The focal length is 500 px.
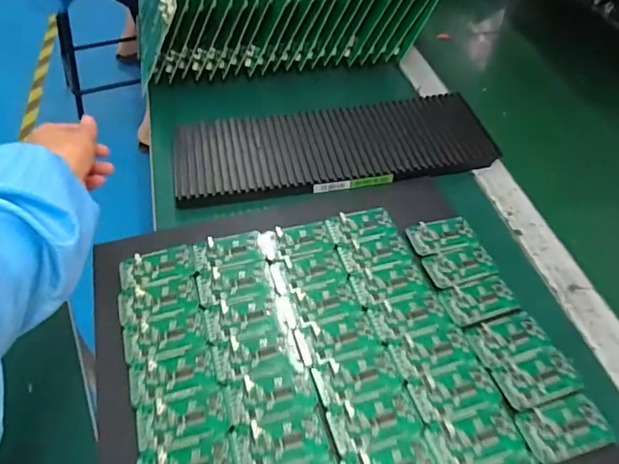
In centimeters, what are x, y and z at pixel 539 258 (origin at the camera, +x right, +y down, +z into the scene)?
(25.7, 2.9, 56.1)

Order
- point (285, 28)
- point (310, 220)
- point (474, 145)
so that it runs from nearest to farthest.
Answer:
point (310, 220)
point (474, 145)
point (285, 28)

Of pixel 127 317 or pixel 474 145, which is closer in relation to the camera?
pixel 127 317

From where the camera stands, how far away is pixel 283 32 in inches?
28.76

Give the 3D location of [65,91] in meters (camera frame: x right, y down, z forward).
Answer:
(-0.877, -0.506, 1.812)

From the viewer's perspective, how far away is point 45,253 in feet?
1.231

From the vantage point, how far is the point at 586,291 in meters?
0.529

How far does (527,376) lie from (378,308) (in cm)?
14.6

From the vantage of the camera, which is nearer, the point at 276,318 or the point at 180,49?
the point at 276,318

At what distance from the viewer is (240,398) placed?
1.429 ft

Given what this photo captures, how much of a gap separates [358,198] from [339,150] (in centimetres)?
7.7

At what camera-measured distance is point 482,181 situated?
24.75 inches

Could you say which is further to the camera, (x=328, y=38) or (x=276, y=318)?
(x=328, y=38)

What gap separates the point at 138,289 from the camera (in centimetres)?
50.9

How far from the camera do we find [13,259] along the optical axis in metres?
0.327

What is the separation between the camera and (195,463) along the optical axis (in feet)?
1.315

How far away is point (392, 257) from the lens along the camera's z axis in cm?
54.3

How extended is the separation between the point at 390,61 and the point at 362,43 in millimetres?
57

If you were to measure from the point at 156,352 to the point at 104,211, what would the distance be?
152.2 centimetres

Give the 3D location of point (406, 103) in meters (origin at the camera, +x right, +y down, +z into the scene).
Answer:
(0.140, -0.186, 0.726)

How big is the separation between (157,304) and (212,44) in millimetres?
425

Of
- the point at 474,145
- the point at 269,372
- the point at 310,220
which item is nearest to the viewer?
the point at 269,372

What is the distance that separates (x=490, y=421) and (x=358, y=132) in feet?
1.301
